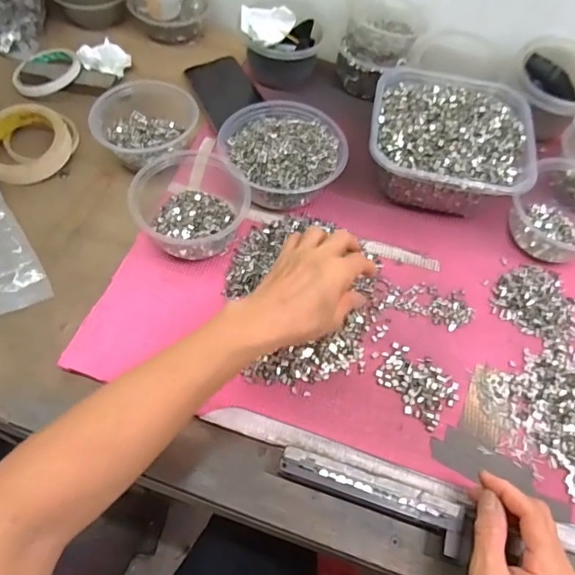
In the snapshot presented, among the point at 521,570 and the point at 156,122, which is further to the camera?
the point at 156,122

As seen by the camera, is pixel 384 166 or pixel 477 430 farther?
pixel 384 166

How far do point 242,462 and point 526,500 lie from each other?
0.222 meters

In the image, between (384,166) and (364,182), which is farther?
(364,182)

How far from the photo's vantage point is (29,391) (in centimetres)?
42.9

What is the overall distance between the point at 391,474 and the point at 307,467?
7.4 cm

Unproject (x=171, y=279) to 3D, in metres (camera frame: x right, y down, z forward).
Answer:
(-0.116, -0.008, 0.479)

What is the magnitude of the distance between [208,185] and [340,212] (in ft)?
0.503

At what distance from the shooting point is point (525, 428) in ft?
1.415

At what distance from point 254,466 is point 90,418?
0.159 meters

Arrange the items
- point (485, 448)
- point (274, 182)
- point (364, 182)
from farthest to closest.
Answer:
point (364, 182)
point (274, 182)
point (485, 448)

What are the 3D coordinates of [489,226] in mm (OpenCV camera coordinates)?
(230, -69, 544)

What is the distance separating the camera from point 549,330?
482 mm

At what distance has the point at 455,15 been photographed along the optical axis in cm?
61.9

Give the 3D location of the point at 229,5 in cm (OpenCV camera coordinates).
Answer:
(-8.2, -39.8, 67.5)

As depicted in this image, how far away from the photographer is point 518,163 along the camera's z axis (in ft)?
1.680

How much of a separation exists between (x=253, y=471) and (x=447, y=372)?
0.202 m

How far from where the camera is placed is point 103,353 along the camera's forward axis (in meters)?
0.443

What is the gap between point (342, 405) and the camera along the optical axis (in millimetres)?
433

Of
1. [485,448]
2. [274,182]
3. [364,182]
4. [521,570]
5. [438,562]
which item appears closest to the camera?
[521,570]

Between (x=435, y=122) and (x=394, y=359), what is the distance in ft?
0.854

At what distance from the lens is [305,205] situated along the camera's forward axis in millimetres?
539

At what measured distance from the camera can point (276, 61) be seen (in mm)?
619
